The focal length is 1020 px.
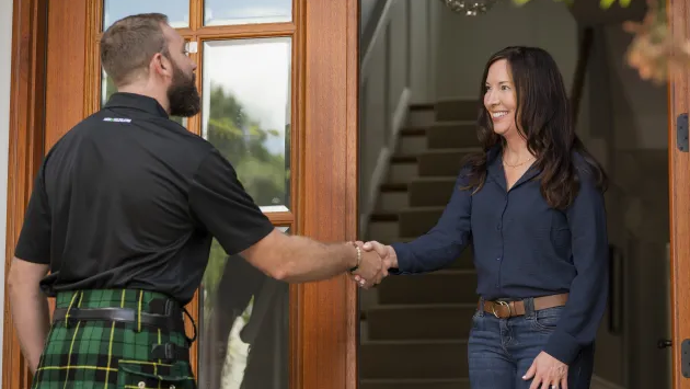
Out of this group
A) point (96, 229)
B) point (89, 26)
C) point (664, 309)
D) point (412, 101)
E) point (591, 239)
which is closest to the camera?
point (96, 229)

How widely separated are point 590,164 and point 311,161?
788mm

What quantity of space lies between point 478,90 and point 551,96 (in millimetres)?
4828

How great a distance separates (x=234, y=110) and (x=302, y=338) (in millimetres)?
700

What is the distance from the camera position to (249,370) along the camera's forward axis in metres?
2.93

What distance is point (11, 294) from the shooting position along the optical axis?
237cm

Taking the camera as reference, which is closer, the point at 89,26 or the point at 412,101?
the point at 89,26

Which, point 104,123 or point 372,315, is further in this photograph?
point 372,315

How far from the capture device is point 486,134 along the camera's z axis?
2.87 meters

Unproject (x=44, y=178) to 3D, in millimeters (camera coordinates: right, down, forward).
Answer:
(-674, -37, 2280)

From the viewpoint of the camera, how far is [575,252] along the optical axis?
255cm

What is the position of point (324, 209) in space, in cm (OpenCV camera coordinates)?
(-6, 4, 291)

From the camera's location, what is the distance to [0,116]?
10.1 feet

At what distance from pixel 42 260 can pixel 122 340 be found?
34 centimetres

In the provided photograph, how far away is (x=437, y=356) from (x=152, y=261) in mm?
3854

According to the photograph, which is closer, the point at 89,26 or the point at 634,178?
the point at 89,26

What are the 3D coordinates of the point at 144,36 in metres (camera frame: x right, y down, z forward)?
(-0.46, -0.36, 2.32)

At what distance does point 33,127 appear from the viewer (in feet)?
10.1

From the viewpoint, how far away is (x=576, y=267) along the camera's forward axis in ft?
8.30

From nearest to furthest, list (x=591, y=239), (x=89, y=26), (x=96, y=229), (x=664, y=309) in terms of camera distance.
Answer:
(x=96, y=229)
(x=591, y=239)
(x=89, y=26)
(x=664, y=309)

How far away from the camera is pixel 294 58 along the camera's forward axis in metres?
2.98

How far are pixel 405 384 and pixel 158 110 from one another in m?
3.70

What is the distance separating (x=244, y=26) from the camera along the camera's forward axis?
2996 millimetres
